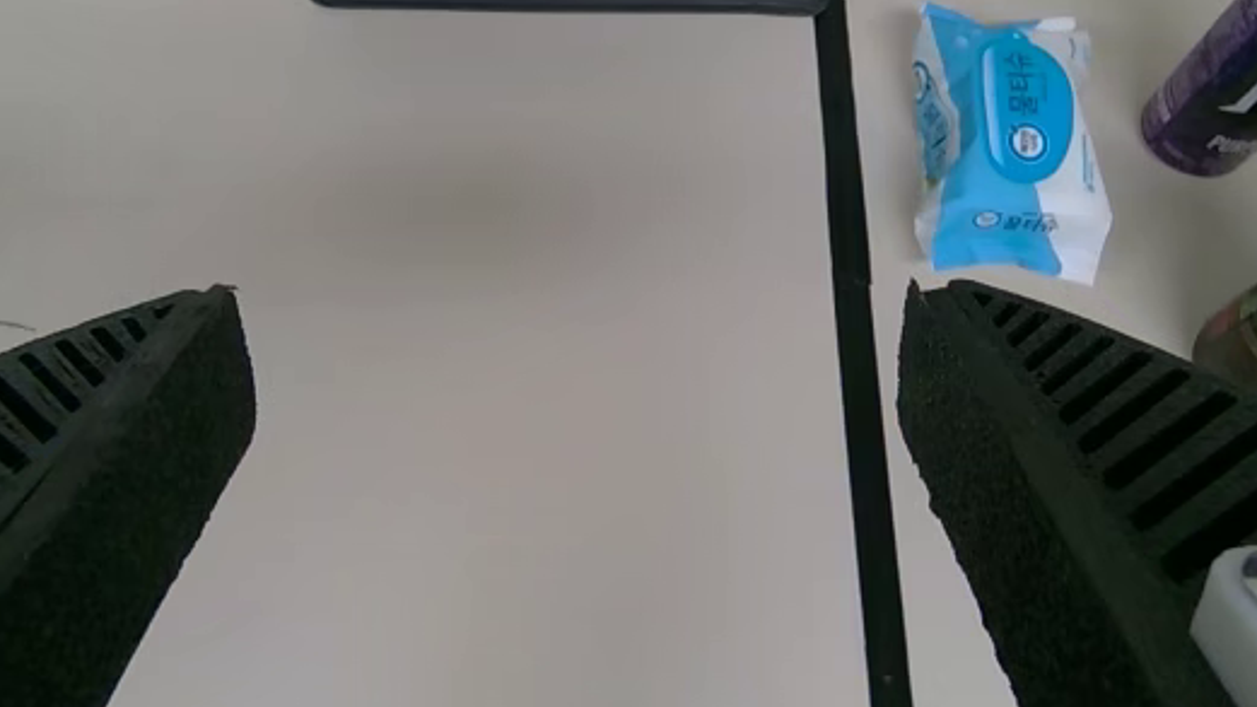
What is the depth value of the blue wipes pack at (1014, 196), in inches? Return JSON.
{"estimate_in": 17}
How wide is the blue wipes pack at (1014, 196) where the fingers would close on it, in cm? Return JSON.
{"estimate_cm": 8}
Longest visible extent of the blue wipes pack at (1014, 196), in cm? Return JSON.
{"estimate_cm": 12}
